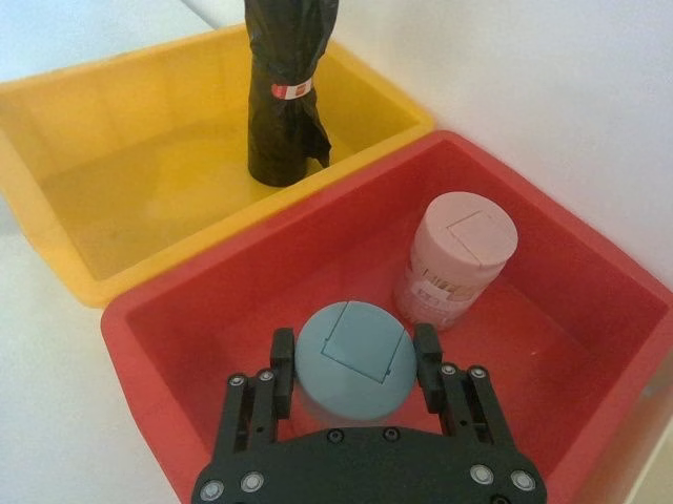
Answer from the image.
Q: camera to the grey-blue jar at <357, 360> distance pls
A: ~15.9 cm.
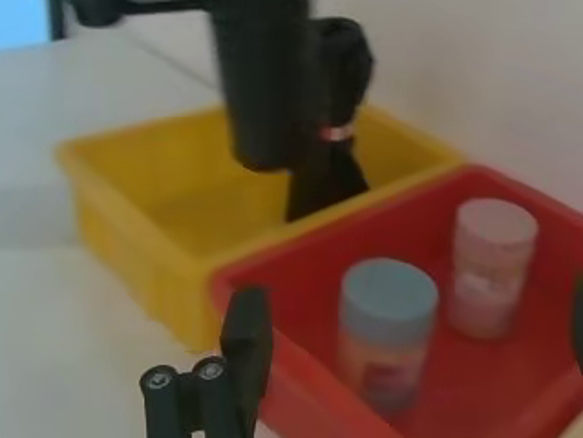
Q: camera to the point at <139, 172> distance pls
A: ~54.2 cm.
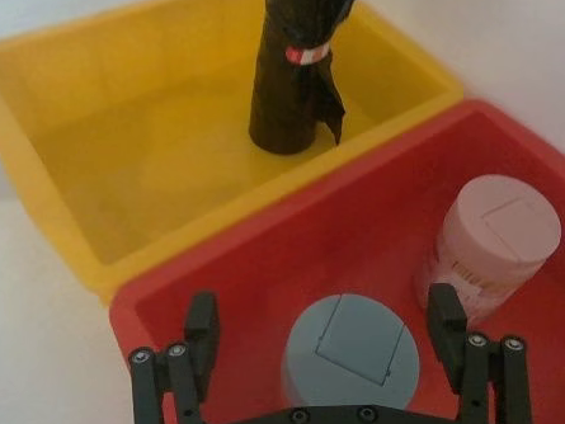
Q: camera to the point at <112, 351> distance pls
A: ~25.7 cm.
